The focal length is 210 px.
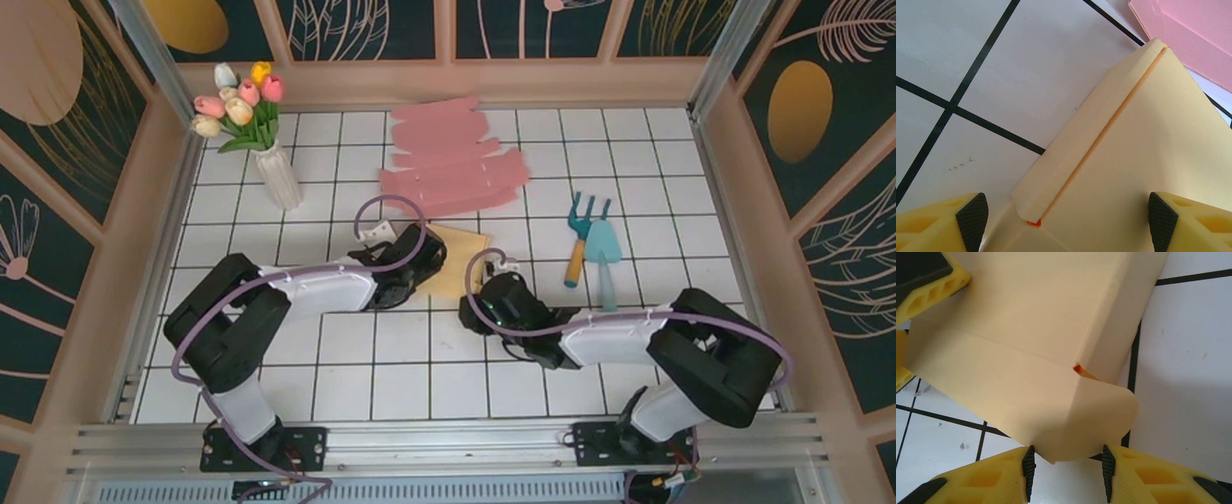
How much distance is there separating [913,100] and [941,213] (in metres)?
0.056

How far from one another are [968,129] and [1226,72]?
0.696 feet

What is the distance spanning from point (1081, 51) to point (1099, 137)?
67 millimetres

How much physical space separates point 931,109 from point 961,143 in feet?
0.069

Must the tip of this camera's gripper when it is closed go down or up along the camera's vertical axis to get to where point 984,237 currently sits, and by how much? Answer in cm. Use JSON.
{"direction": "down", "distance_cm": 2.1}

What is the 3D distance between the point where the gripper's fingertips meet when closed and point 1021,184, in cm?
2.6

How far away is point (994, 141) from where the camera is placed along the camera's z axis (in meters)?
0.108

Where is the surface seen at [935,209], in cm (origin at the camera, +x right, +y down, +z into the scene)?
(-4.6, 3.0, 7.5)

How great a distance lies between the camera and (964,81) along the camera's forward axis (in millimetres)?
104

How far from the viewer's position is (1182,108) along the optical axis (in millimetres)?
101

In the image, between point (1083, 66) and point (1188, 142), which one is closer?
point (1188, 142)

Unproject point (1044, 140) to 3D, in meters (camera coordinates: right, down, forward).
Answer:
(-0.011, 0.008, 0.118)

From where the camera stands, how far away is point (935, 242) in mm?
60

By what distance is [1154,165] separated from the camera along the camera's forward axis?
0.310ft

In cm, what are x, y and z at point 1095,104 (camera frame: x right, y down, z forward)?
(1.6, -1.1, 10.5)

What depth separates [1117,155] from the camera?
0.293 feet

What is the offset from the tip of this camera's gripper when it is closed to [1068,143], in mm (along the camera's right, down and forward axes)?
(1, -27, 3)

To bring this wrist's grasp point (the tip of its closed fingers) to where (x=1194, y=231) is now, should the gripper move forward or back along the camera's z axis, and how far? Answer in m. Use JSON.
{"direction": "back", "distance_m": 0.033}

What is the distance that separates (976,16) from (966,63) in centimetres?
2.6

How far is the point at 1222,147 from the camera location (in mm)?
112

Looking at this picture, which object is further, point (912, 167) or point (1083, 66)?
point (1083, 66)

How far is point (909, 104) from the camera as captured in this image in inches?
3.72

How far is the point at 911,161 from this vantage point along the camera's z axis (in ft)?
0.308

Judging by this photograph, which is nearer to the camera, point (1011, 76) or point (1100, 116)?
point (1100, 116)

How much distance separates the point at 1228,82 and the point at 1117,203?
0.170m
